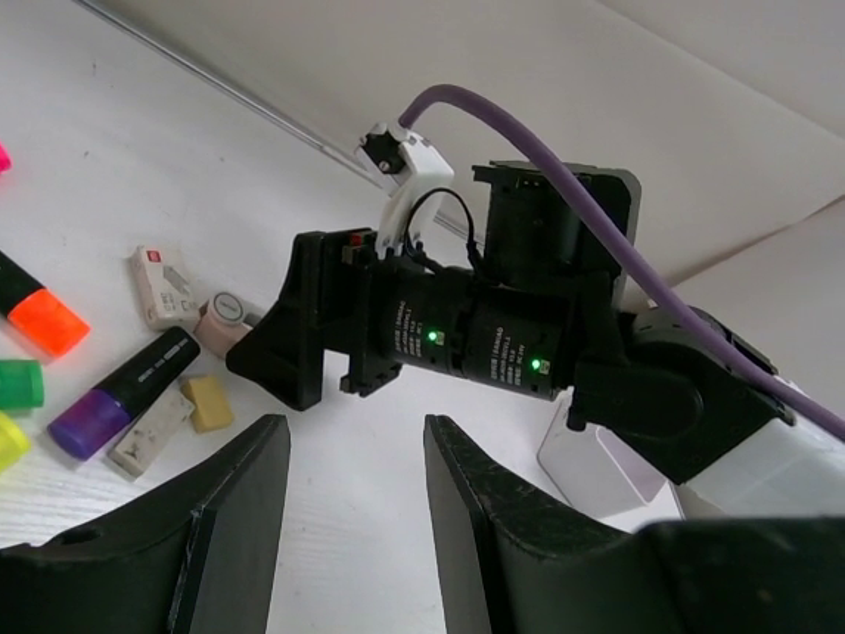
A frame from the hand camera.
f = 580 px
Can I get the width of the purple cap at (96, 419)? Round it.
3 cm

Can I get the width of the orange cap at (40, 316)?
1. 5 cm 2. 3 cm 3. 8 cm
2

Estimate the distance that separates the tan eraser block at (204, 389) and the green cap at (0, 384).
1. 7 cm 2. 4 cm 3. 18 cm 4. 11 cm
4

